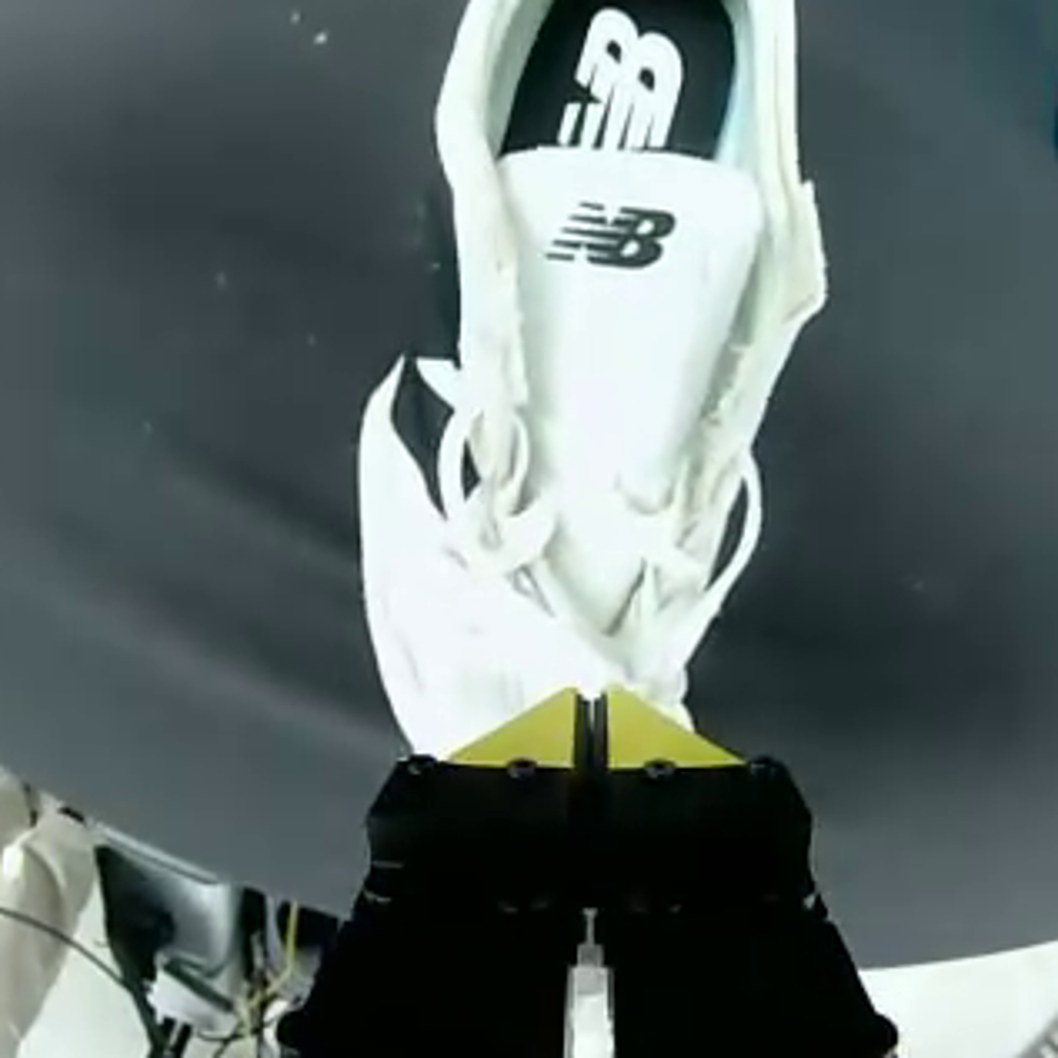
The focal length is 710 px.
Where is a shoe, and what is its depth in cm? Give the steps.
Position in the image: (559, 462)
Endpoints: (453, 244), (804, 326)
Size in the image = √((804 − 453)² + (326 − 244)²) = 360 px
True size ≈ 6.7 cm
Depth = focal length × true size / size in the image = 710 × 6.7 / 360 = 13.2 cm
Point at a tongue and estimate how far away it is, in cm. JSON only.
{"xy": [639, 245], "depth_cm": 12.6}
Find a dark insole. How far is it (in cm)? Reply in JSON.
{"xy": [632, 51], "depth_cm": 17.8}
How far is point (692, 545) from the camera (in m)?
0.148
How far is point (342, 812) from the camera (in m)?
0.245
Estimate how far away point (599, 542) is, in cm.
14.2
